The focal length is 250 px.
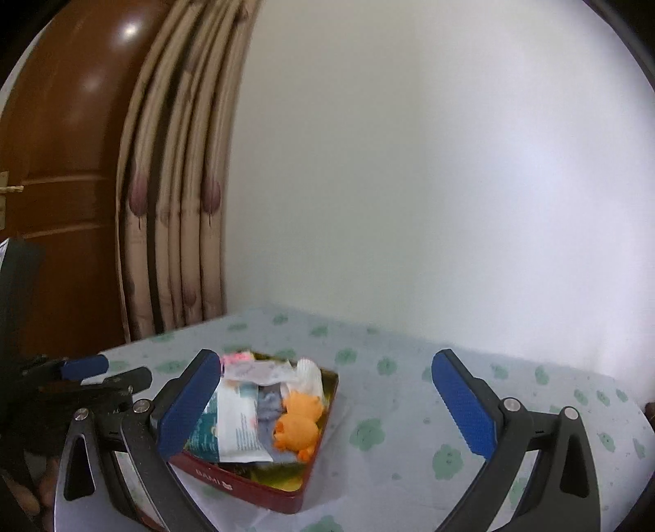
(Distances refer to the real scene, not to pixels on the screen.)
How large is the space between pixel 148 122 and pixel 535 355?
136.6 centimetres

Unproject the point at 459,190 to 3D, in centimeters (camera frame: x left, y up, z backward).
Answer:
(-33.3, 21.7, -54.1)

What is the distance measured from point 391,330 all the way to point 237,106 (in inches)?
40.54

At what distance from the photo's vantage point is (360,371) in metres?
0.49

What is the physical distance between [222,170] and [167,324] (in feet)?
2.06

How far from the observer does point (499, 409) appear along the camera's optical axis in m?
0.06

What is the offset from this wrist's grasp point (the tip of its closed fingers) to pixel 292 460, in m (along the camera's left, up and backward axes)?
(0.040, -0.172, -0.100)

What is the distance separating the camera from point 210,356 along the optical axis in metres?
0.10

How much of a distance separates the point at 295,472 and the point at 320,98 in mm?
913

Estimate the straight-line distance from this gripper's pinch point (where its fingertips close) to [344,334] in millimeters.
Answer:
547

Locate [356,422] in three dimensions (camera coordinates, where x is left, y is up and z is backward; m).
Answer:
(-0.046, -0.223, -0.341)

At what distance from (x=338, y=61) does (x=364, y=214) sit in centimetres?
55.1

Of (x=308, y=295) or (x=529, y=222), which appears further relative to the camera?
(x=308, y=295)

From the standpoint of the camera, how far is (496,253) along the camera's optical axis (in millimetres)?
523

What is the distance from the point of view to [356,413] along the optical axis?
36.1 cm

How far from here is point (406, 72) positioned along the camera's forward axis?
0.53 m

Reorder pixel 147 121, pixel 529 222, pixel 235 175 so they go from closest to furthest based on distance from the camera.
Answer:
pixel 529 222 < pixel 147 121 < pixel 235 175

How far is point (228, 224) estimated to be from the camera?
3.021 feet

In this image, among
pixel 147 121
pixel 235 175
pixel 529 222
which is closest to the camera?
pixel 529 222

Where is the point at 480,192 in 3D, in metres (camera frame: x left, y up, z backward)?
(-0.382, 0.211, -0.517)

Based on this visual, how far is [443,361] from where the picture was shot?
97mm

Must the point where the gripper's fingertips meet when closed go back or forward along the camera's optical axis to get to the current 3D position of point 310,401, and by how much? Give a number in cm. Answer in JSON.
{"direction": "forward", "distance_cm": 15.0}

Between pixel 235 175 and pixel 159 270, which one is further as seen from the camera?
pixel 235 175

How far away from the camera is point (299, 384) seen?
0.33m

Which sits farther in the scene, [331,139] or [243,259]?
[243,259]

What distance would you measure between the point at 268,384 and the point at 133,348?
1.172ft

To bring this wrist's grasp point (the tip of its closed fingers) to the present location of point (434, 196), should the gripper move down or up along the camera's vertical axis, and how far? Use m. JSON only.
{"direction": "up", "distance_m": 0.242}
